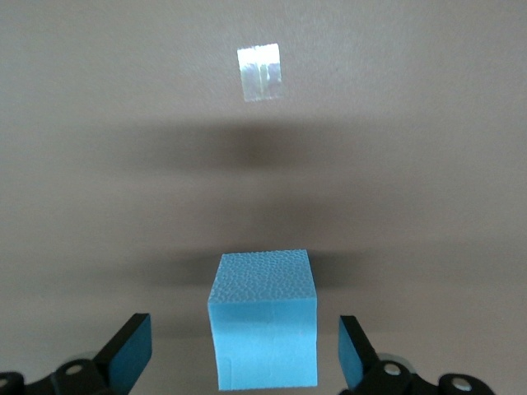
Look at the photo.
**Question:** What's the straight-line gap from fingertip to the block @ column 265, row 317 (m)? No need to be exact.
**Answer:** It measures 0.02 m.

